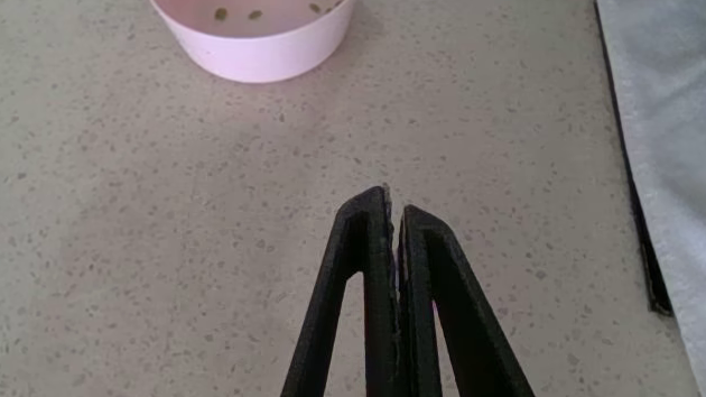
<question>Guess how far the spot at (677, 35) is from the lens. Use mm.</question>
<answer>430 mm from the camera.</answer>
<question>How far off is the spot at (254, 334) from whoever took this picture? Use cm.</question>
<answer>Maybe 33 cm.</answer>
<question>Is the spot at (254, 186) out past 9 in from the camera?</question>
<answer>Yes.</answer>
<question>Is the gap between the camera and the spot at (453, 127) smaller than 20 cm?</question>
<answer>No.</answer>
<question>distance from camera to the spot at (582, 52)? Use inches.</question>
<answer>I'd say 17 in.</answer>
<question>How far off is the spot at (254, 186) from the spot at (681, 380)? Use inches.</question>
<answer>Around 9 in, point to point.</answer>
